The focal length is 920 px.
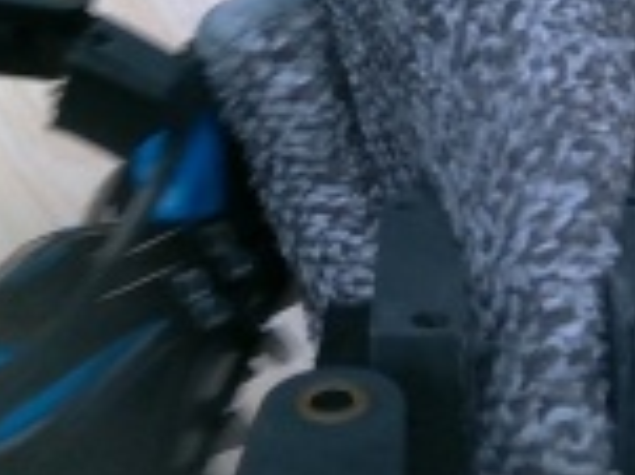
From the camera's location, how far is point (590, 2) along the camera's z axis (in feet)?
0.29

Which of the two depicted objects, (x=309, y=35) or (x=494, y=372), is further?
(x=309, y=35)

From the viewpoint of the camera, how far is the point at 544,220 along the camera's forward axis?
86 millimetres

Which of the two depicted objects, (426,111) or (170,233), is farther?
(170,233)

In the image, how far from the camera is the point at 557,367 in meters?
0.08

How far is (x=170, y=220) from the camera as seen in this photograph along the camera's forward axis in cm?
12.4

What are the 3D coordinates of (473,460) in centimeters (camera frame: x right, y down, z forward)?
(1.4, 2.0, 8.3)

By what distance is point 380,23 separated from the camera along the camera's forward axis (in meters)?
0.10

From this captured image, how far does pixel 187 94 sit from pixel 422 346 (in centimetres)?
7.4

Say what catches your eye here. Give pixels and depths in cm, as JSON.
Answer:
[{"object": "grey cloth", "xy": [531, 77], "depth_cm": 8.7}]

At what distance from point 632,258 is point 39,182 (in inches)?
11.06

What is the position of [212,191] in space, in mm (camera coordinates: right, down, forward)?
(-13, -6, 118)

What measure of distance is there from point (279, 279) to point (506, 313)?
0.03 m

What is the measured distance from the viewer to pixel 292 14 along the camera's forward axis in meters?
0.12

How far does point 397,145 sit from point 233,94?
0.081 ft

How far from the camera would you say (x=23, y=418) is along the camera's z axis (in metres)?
0.12

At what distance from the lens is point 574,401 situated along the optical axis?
3.22 inches
